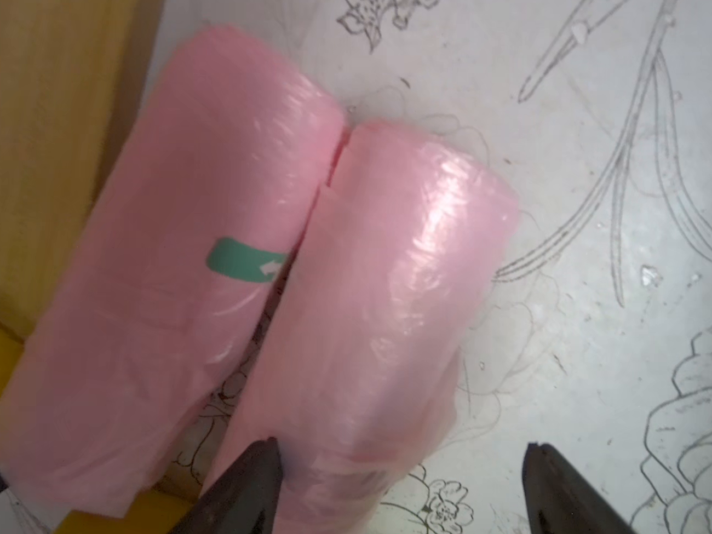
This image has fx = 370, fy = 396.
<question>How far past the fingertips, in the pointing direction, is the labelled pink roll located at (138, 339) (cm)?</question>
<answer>about 1.7 centimeters</answer>
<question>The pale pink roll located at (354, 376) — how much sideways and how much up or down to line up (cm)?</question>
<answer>left 1.3 centimeters, up 2.1 centimeters</answer>
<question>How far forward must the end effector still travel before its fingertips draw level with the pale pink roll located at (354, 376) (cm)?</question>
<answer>about 0.7 centimeters</answer>
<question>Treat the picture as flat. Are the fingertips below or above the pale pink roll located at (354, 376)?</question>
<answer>below</answer>
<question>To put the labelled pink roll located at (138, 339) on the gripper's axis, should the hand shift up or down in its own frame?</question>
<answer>up</answer>
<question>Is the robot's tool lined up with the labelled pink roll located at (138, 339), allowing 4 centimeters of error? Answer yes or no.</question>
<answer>no</answer>
